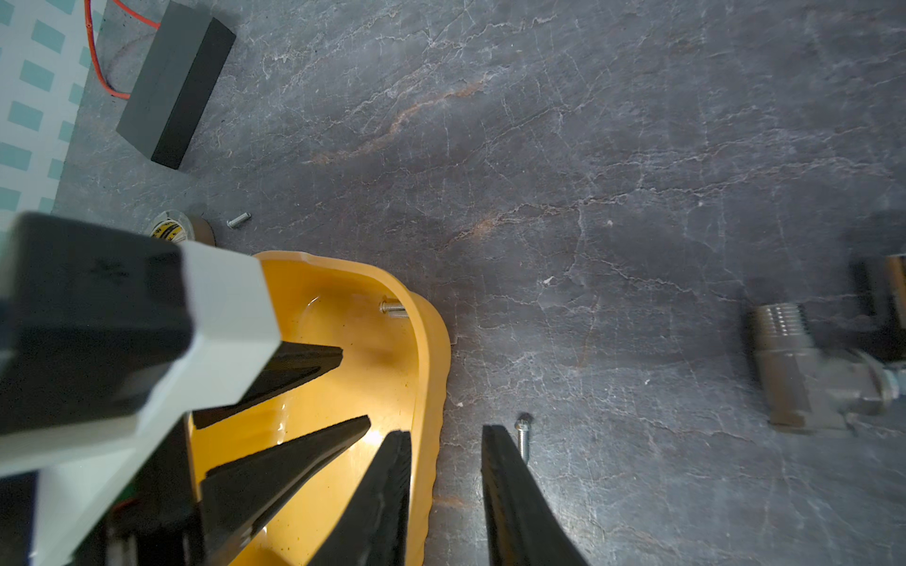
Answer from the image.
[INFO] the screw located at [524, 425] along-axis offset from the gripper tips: 70 millimetres
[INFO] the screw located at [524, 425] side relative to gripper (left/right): right
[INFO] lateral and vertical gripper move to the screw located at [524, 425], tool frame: right: 45 millimetres / down: 72 millimetres
